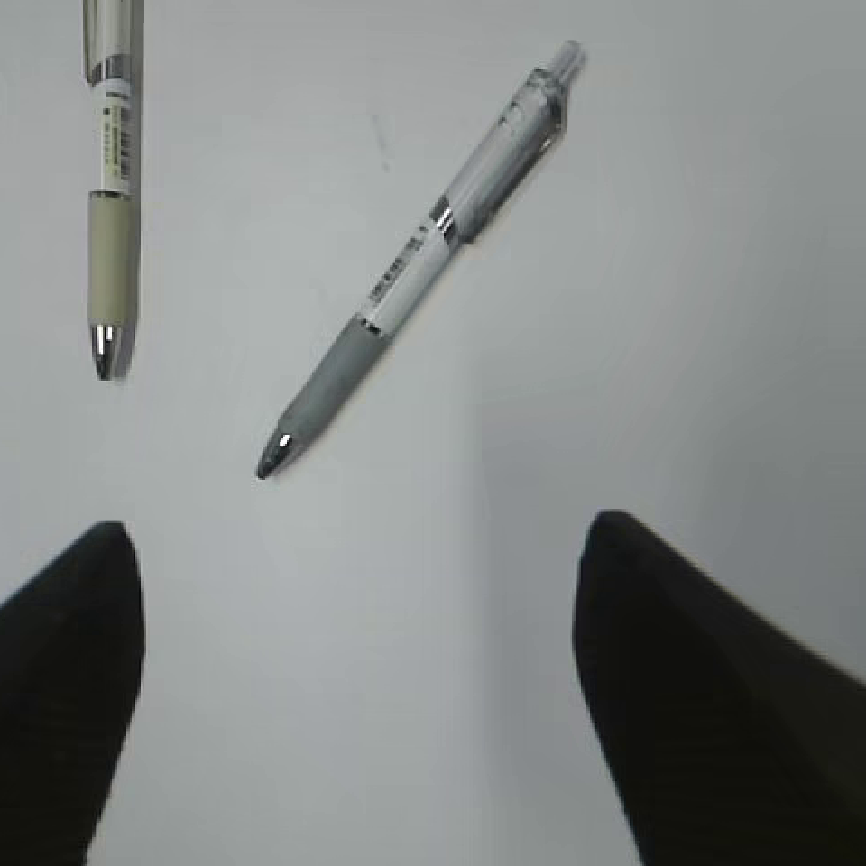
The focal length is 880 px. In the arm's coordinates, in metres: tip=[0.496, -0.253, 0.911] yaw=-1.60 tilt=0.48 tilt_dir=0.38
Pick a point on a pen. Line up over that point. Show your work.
Pen: at (533, 121)
Where the gripper would land: (444, 496)
Offset right in the image ≈ 0.025 m
Offset up in the image ≈ 0.099 m
Image right, in the arm's axes = (cos(yaw), sin(yaw)) = (cos(-1.60), sin(-1.60)) = (-0.029, -1.000)
Image up, in the arm's axes = (-sin(yaw), cos(yaw)) = (1.000, -0.029)
Move = offset right × image right + offset up × image up = 0.025 × (-0.029, -1.000) + 0.099 × (1.000, -0.029) = (0.098, -0.028) m
Target = tip + move = (0.496, -0.253) + (0.098, -0.028) = (0.594, -0.281) m
Distance to move = √(0.098² + (-0.028)²) = 0.102 m
Lined up to begin with (within 0.02 m)? 0.102 ≥ 0.02, so no
